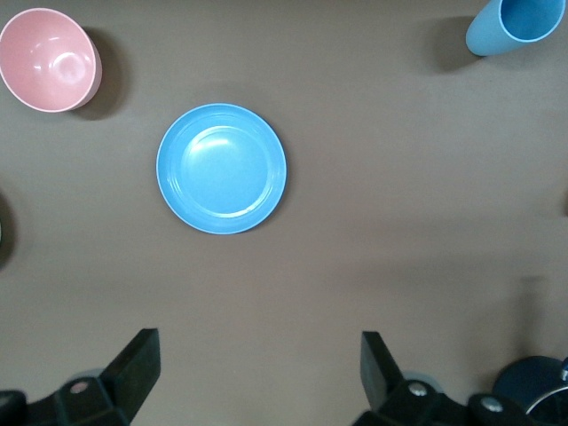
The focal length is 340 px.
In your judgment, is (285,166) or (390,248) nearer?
(285,166)

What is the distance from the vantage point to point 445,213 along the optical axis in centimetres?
55.6

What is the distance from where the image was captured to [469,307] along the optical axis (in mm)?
584

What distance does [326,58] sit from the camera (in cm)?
51.7

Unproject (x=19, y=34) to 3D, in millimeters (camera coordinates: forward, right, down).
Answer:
(476, -372, -252)

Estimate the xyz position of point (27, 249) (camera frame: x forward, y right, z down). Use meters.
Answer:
(0.573, -0.437, 0.060)

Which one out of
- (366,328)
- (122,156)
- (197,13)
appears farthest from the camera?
(366,328)

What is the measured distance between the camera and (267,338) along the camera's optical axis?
0.597 meters

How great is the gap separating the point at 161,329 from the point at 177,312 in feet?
0.140

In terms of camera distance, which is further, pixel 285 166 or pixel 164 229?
pixel 164 229

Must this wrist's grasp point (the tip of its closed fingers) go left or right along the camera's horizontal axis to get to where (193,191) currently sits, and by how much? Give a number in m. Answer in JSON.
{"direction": "left", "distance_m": 0.138}

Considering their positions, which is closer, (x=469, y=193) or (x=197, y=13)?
(x=197, y=13)

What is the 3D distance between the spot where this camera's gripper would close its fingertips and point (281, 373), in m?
0.497

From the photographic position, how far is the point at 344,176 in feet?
1.796

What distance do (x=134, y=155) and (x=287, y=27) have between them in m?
0.309

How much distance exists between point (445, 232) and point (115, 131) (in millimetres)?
555

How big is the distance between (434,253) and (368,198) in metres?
0.146

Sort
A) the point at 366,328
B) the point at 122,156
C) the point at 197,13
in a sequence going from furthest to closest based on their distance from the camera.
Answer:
the point at 366,328
the point at 122,156
the point at 197,13

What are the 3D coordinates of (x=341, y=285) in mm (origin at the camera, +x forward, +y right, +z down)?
(579, 93, 119)

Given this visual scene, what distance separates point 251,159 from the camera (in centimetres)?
53.8

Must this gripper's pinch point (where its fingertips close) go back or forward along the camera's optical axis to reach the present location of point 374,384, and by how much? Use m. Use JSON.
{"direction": "back", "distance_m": 0.038}

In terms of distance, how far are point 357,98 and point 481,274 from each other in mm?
358

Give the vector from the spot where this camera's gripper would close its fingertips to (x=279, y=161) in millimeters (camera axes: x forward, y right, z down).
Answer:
(366, 0, -140)

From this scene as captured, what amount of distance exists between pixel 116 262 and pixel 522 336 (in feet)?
2.330

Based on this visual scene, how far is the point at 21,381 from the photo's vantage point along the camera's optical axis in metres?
0.617

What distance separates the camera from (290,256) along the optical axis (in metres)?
0.571

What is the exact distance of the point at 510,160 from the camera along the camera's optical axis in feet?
1.773
